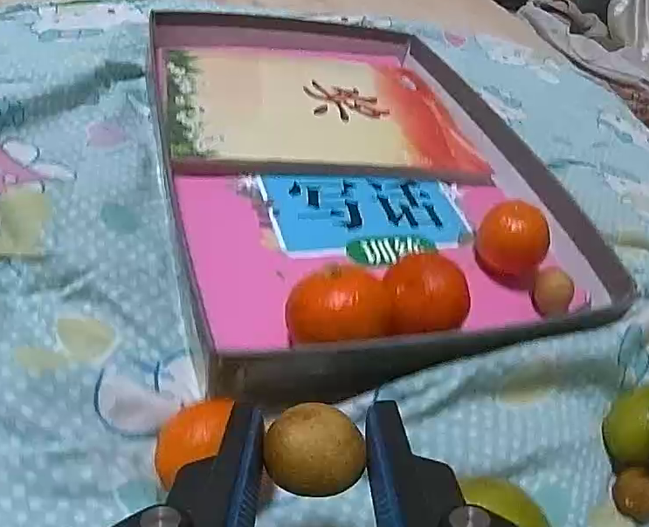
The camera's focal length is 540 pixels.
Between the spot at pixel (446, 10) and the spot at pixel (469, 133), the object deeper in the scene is the spot at pixel (446, 10).
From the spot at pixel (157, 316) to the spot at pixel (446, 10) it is 0.620 m.
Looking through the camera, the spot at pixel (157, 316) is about 0.207 m away.
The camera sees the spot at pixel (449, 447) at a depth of 0.191 m.
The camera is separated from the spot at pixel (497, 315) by 0.254 m.
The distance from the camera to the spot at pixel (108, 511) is 0.137 m.
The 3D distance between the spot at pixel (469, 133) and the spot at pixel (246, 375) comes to 0.262 m.
